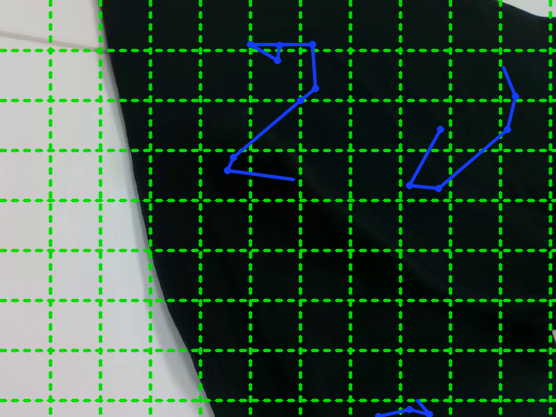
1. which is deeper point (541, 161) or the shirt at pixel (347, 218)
Point (541, 161).
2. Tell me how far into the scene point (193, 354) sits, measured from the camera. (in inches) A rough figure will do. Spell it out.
Eight inches.
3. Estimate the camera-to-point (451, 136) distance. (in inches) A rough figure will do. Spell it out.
Fifteen inches.
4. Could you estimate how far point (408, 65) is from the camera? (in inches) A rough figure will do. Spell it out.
Sixteen inches.
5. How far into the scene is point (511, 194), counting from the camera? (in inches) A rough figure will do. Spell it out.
Fourteen inches.
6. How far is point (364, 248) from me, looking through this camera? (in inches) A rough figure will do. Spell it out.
Eleven inches.
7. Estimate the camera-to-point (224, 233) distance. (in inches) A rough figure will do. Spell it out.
Ten inches.
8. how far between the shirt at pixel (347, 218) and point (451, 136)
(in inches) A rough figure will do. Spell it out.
Six inches.
